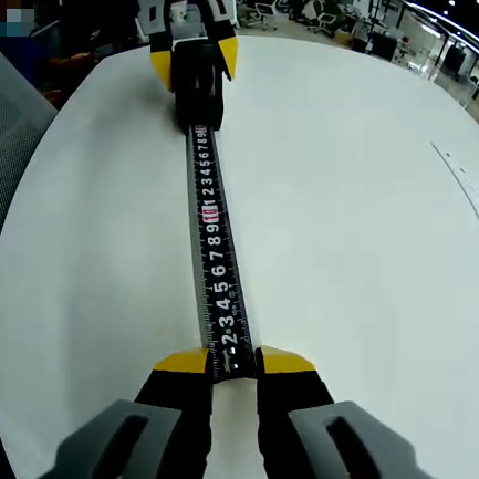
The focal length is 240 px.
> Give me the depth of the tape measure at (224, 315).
About 11.9 cm.
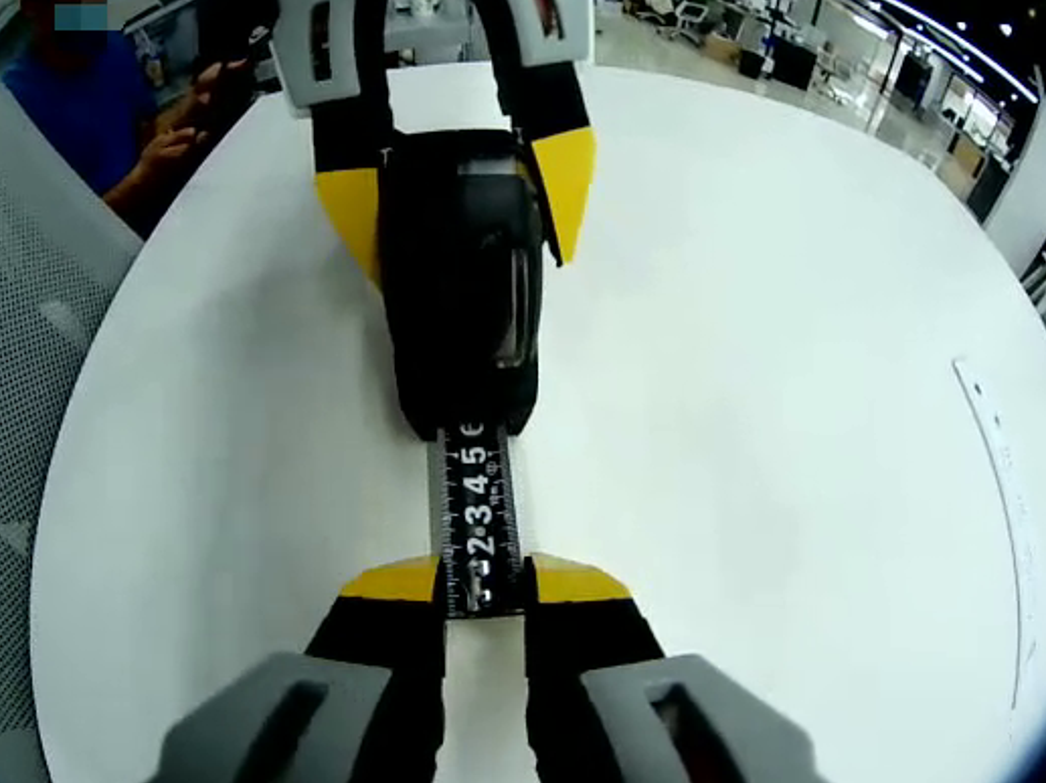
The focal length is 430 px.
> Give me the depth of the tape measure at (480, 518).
About 12.3 cm.
